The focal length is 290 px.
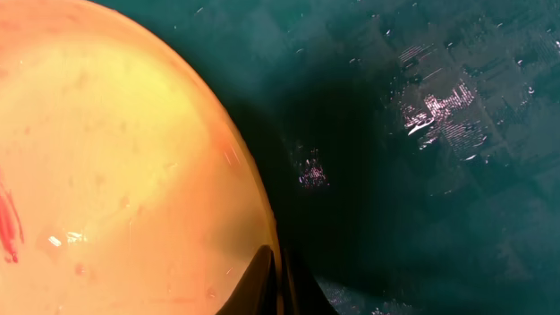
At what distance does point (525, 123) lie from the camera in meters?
0.081

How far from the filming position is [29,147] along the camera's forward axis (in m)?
0.123

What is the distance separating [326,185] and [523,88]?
0.061m

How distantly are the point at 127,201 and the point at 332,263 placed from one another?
0.265ft

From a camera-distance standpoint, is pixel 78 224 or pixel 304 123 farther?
pixel 78 224

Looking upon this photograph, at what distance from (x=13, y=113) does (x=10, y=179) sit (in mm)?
30

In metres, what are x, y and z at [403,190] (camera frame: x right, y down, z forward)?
(0.039, 0.010, 0.090)

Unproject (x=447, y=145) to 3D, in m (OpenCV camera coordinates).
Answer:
(0.050, -0.004, 0.086)

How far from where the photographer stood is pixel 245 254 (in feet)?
0.336

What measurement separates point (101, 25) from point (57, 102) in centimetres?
3.7

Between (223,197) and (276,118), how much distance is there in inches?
1.32

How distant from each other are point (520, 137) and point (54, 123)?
0.165 meters

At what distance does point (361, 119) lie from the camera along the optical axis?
0.300 ft

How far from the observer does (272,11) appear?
0.095m

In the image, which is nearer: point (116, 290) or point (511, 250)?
point (511, 250)

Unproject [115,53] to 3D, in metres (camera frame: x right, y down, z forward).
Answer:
(-0.062, -0.039, 0.107)

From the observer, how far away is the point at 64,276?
0.124 metres

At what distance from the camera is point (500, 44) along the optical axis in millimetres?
80

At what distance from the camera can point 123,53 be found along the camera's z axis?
0.350 ft

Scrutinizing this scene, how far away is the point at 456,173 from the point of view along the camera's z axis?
86 millimetres

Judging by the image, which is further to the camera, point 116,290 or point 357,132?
point 116,290
